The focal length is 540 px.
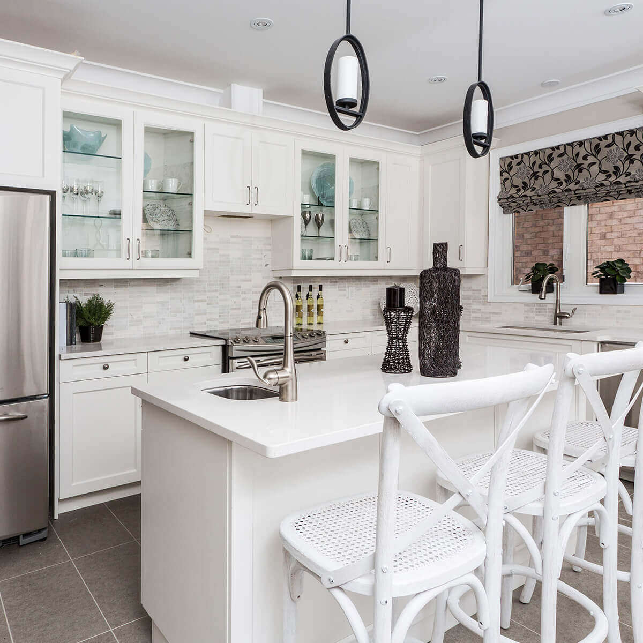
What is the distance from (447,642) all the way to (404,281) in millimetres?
3588

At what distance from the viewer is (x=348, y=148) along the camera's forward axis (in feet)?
13.9

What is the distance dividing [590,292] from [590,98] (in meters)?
1.37

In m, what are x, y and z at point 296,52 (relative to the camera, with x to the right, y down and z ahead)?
(-0.15, -1.65, 3.31)

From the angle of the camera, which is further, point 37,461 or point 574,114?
point 574,114

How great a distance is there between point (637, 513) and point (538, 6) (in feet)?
8.10

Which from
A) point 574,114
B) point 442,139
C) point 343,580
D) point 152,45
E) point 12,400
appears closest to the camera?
point 343,580

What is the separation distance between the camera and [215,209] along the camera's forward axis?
141 inches

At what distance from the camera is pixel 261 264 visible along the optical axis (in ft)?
13.9

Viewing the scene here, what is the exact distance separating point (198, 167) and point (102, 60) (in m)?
0.88

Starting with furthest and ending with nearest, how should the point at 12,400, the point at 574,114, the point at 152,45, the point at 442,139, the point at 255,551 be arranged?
1. the point at 442,139
2. the point at 574,114
3. the point at 152,45
4. the point at 12,400
5. the point at 255,551

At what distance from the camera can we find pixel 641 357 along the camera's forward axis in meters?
1.51

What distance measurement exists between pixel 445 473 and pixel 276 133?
10.5 feet

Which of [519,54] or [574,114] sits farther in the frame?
[574,114]

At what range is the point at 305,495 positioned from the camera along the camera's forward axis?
5.10 ft

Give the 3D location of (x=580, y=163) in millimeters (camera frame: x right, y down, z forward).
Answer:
(1861, -1134, 3879)

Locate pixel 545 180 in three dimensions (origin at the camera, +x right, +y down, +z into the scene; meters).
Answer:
(1.70, -1.07, 4.10)

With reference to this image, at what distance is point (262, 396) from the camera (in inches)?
74.4

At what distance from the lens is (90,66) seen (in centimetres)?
346

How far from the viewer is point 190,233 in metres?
3.51

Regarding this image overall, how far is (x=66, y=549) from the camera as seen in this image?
255cm

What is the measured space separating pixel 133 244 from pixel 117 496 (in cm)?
150

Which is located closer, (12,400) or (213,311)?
(12,400)
